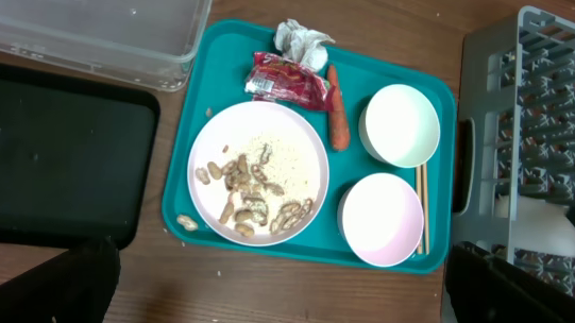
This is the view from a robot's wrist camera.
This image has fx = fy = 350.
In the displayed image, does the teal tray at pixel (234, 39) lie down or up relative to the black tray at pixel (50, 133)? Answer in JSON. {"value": "up"}
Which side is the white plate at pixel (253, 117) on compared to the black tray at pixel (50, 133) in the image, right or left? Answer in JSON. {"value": "right"}
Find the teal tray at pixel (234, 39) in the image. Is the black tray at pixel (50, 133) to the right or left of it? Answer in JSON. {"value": "left"}
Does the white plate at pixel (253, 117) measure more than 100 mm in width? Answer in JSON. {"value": true}
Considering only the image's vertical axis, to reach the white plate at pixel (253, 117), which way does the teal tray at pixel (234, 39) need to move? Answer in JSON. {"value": "down"}
